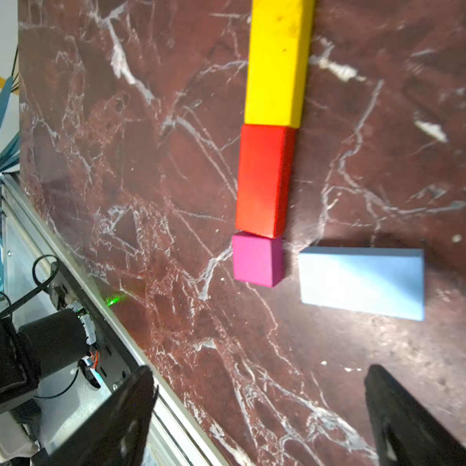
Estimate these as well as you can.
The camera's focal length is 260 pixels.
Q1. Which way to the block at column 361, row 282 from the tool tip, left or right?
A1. right

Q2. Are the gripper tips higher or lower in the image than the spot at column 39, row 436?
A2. higher

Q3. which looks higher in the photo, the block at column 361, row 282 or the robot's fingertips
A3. the block at column 361, row 282

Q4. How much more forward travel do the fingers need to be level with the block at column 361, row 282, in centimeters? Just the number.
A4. 4.5

